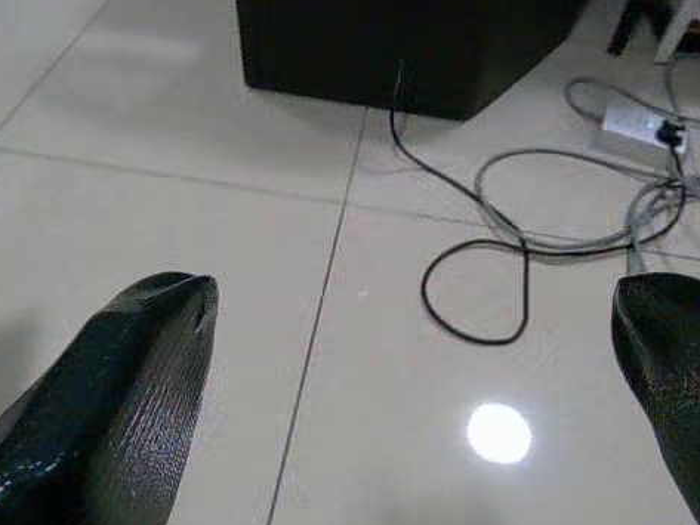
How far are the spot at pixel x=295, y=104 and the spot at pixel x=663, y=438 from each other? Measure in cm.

97.3 cm

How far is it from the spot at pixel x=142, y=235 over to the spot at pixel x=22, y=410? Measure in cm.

81.3 cm

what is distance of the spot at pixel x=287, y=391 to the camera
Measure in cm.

71.0 cm

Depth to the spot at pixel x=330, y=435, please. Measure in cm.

68.0 cm

